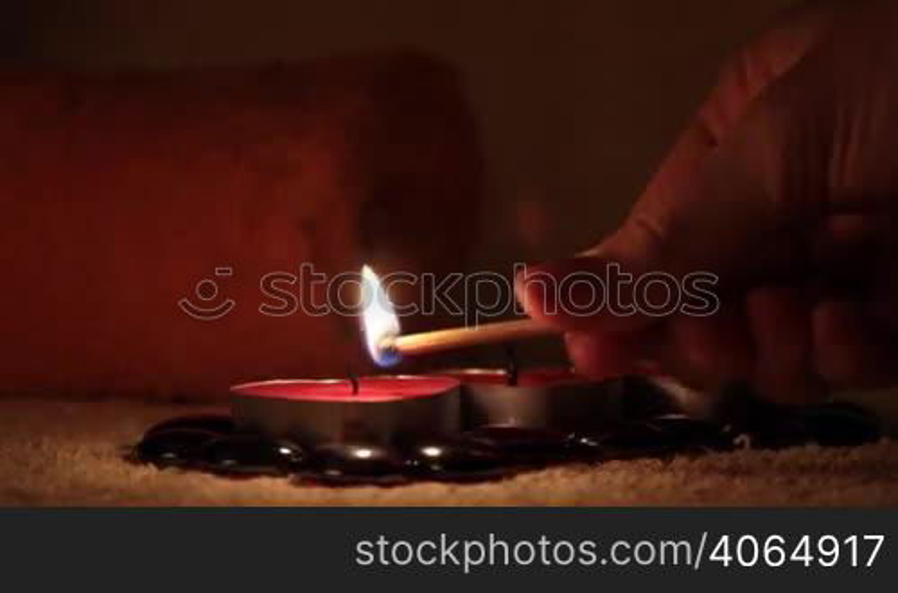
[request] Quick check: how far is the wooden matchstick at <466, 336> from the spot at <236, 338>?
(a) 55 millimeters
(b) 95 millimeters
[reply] (b) 95 millimeters
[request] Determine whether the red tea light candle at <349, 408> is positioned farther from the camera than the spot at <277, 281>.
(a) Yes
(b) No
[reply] (b) No
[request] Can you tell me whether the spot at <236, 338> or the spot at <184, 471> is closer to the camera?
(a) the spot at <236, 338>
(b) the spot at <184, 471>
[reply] (b) the spot at <184, 471>
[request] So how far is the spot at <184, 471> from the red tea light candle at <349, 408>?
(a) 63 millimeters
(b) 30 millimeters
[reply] (b) 30 millimeters
